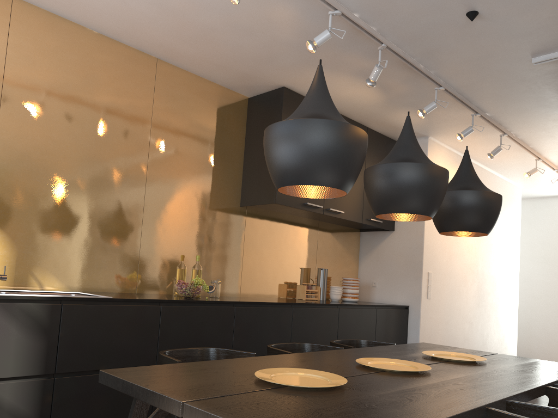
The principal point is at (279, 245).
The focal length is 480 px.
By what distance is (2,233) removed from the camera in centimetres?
309

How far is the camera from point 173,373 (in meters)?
1.83

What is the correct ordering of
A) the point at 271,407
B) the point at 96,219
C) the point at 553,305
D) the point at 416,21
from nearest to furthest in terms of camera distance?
the point at 271,407 < the point at 416,21 < the point at 96,219 < the point at 553,305

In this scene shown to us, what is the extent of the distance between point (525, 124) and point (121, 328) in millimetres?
4278

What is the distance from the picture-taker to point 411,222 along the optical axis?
543 cm

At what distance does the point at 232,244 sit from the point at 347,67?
5.96ft

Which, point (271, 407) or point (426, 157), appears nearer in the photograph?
point (271, 407)

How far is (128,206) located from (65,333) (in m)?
1.30

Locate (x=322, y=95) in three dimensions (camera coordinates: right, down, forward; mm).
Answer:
(168, -580, 1865)

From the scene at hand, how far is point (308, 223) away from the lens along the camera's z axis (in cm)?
522

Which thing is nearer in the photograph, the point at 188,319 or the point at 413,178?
the point at 413,178

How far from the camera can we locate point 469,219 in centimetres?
272

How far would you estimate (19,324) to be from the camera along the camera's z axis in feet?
8.22

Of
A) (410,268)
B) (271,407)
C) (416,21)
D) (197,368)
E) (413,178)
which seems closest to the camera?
(271,407)

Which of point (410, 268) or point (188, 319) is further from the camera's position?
point (410, 268)

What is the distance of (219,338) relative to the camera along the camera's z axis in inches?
136

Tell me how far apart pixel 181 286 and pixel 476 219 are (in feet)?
6.57

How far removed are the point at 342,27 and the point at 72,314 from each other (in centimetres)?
250

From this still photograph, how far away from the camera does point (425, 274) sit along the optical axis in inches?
209

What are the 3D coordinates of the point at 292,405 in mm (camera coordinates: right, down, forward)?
(43, 491, 1477)

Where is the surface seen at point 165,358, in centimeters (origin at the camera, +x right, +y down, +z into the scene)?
(-53, 53, 225)

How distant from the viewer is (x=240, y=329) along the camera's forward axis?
3.58 m

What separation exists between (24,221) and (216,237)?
1596 millimetres
